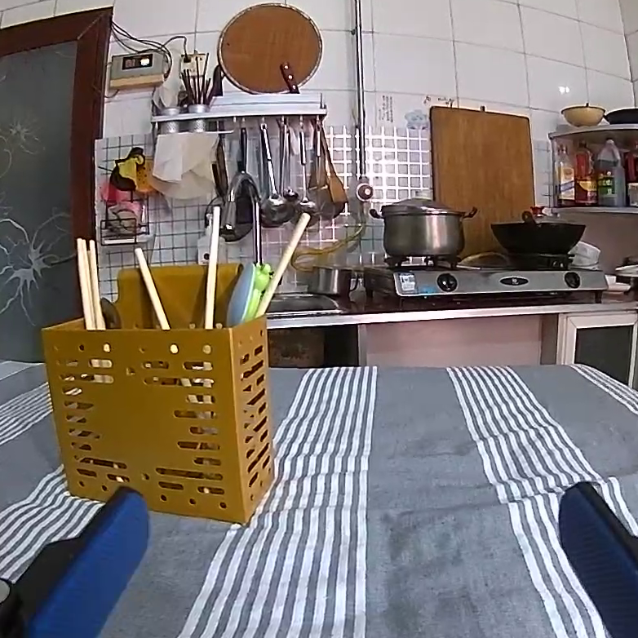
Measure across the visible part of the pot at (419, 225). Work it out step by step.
Real size ≈ 16.7 cm
Edges: (423, 198), (423, 256)
Size in the image = 256 - 198 = 58 px
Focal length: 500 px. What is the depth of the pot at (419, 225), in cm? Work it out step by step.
Depth = focal length · real size / size in the image = 500 · 16.7 / 58 = 144.0 cm
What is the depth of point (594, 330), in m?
1.37
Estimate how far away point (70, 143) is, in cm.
148.7
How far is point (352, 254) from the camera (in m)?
1.73
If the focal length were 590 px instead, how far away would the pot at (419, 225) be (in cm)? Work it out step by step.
Depth = focal length · real size / size in the image = 590 · 16.7 / 58 = 169.9 cm
